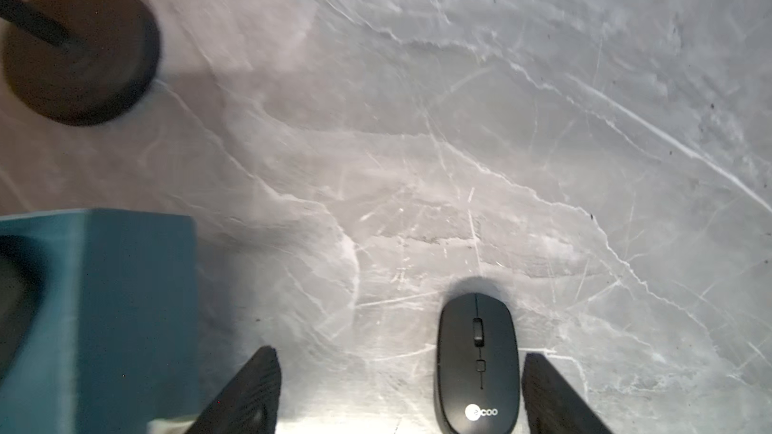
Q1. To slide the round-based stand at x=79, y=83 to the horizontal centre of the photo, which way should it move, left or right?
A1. right

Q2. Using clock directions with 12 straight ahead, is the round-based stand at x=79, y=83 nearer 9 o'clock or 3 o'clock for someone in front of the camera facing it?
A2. 3 o'clock

